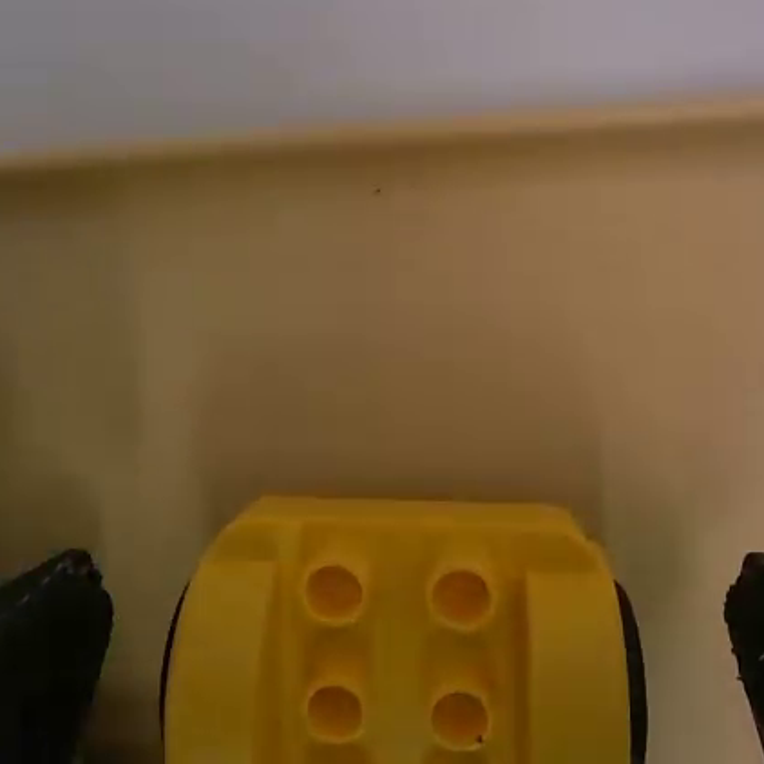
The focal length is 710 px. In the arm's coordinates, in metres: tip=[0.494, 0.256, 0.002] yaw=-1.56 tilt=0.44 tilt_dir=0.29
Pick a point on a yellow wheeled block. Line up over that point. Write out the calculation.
Yellow wheeled block: at (399, 645)
Going straight down, the gripper lands at: (413, 592)
Gap right in the picture ~ -0.001 m
Gap up in the picture ~ -0.005 m
Picture right, in the arm's axes = (cos(yaw), sin(yaw)) = (cos(-1.56), sin(-1.56)) = (0.011, -1.000)
Picture up, in the arm's axes = (-sin(yaw), cos(yaw)) = (1.000, 0.011)
Move = gap right * picture right + gap up * picture up = -0.001 * (0.011, -1.000) + (-0.005) * (1.000, 0.011) = (-0.005, 0.001) m
Goal = tip + move = (0.494, 0.256) + (-0.005, 0.001) = (0.489, 0.257) m
Distance to move = sqrt((-0.005)**2 + 0.001**2) = 0.005 m
Lined up to begin with (within 0.02 m)? 0.005 < 0.02, so yes
